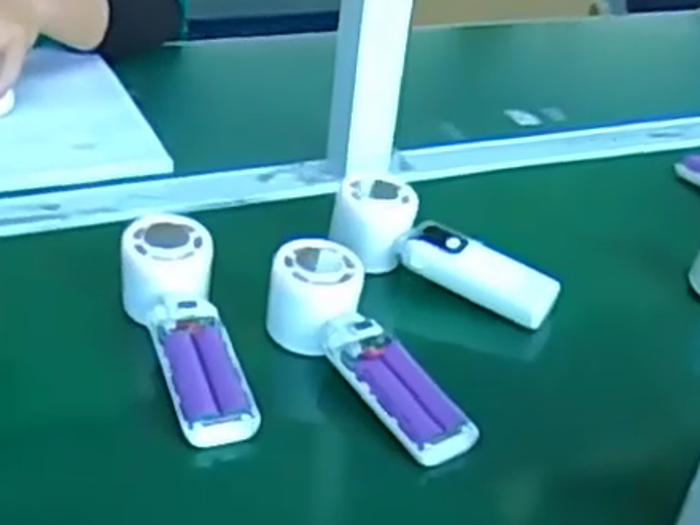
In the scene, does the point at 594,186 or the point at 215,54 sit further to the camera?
the point at 594,186

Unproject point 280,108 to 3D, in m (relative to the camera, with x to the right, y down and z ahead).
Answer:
(-0.077, -0.170, 1.109)

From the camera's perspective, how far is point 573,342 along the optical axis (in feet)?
4.127

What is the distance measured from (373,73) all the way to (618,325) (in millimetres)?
587

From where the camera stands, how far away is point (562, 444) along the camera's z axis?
1.281 meters

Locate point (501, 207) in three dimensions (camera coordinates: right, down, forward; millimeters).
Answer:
(190, -69, 1264)

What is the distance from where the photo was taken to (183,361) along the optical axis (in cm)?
58.0

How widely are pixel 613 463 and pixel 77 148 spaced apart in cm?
77.8

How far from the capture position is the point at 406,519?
4.446 ft

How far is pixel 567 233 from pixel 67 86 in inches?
25.34

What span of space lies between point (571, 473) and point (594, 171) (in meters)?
0.382

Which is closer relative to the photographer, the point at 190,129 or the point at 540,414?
the point at 190,129

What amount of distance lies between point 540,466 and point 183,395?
826 mm

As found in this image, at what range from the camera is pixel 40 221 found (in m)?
0.733

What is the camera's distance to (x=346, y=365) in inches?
23.33

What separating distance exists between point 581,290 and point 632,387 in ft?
0.431

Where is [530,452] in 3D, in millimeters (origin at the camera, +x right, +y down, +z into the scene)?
(232, 244, 1299)

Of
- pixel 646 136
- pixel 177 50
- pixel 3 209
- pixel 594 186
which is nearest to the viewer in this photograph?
pixel 3 209

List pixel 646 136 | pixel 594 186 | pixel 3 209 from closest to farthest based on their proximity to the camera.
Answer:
pixel 3 209, pixel 646 136, pixel 594 186

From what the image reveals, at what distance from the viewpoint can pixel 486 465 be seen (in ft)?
4.317

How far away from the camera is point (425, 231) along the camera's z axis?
0.716 meters

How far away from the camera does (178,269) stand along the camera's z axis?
2.021 ft

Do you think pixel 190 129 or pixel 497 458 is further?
pixel 497 458
